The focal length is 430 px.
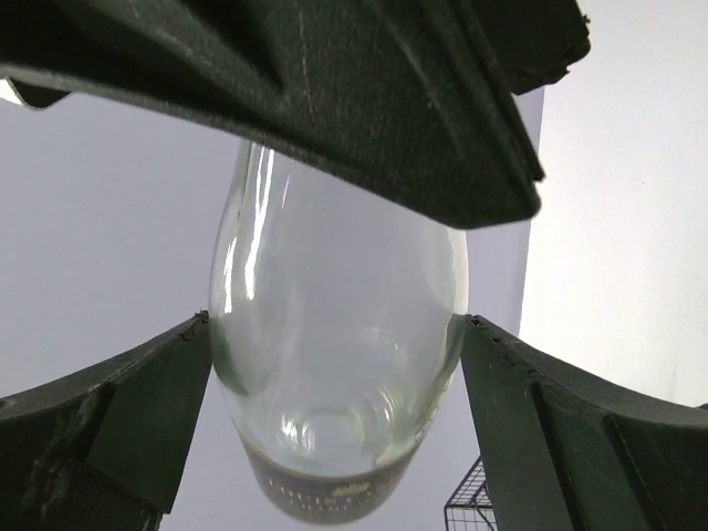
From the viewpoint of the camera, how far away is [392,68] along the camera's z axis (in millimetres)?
47

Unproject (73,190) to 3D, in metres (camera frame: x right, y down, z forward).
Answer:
(-0.433, -0.122, 0.656)

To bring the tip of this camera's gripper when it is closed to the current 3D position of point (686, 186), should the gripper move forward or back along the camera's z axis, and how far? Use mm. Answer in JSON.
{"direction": "forward", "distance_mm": 230}

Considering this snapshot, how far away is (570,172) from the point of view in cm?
58.2

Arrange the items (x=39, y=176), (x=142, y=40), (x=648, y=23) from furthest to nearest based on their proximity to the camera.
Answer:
1. (x=39, y=176)
2. (x=648, y=23)
3. (x=142, y=40)

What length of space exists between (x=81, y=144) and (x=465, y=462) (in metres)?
0.78

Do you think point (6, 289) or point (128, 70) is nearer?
point (128, 70)

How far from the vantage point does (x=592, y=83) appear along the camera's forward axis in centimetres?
54.6

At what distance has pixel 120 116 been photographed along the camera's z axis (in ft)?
2.14

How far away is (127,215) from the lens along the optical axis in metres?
0.66

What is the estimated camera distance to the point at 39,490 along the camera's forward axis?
6.9 centimetres

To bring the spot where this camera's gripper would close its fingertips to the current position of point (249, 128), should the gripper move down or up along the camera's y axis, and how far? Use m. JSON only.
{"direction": "up", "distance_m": 0.039}

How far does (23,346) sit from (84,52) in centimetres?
78.2

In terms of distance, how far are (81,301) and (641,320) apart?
745 millimetres

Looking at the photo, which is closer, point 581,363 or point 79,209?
point 581,363

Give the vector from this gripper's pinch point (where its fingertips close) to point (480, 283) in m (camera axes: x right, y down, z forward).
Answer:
(0.204, 0.002, 0.544)

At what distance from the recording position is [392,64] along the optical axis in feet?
0.15

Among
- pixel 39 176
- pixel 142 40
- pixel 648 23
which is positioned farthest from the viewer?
pixel 39 176

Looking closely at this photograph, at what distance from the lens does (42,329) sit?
2.176ft

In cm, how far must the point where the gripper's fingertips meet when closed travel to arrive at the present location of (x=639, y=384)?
39.4

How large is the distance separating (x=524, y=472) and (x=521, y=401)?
1.5 cm

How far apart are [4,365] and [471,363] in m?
0.80

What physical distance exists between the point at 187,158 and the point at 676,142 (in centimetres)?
62.0

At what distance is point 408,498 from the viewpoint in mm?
697

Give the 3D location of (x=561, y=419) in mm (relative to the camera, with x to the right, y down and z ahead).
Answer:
(36, 26, 75)

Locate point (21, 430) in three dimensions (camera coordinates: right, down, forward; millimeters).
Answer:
(-51, 24, 65)

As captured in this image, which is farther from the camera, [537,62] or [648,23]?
[648,23]
